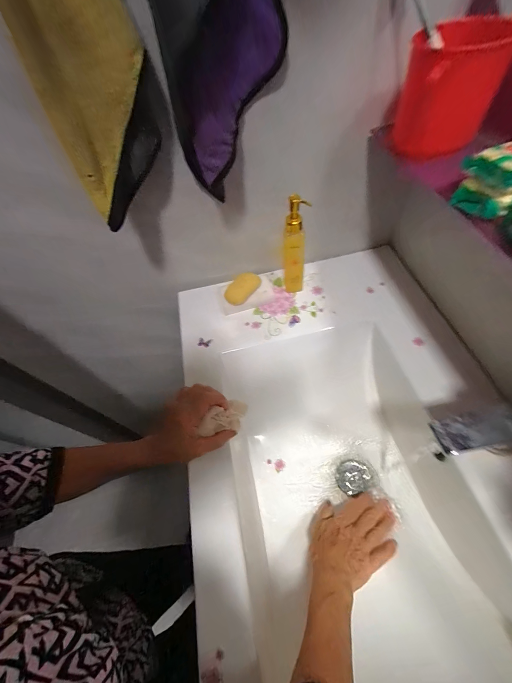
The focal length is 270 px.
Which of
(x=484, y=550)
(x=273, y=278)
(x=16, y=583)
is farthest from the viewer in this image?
(x=273, y=278)

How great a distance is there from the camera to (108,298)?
1.982 feet

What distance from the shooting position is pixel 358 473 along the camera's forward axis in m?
0.48

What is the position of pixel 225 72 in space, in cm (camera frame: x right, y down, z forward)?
(-3.3, -29.1, 29.2)

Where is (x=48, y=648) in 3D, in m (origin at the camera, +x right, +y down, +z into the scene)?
(-0.139, 0.206, 0.181)

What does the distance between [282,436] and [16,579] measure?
0.38 meters

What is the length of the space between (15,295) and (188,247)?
0.36 m

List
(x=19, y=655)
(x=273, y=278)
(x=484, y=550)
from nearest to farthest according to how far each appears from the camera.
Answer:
(x=19, y=655) < (x=484, y=550) < (x=273, y=278)

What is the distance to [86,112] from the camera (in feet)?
1.10

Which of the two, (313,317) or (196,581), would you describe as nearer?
(196,581)

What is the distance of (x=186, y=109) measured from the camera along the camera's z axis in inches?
13.47

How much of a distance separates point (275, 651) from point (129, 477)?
0.92m

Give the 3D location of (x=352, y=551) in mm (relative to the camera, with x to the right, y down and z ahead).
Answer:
(132, 288, 371)

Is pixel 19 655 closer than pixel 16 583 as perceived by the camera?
Yes

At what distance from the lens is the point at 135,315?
2.147ft

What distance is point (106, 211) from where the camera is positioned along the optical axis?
14.17 inches

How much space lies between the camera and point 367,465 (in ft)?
1.57

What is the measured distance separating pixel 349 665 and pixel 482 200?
0.47 m

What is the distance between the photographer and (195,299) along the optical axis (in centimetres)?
54.9

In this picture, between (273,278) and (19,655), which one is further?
(273,278)

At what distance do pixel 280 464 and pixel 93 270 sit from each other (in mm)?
523

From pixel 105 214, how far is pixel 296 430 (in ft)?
1.53

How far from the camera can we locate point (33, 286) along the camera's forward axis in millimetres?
533
